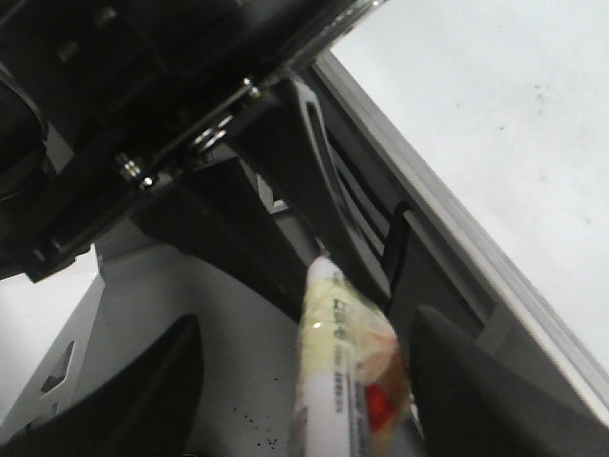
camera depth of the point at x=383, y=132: 38.3 centimetres
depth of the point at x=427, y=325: 10.2 centimetres
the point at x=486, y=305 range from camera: 38.7 centimetres
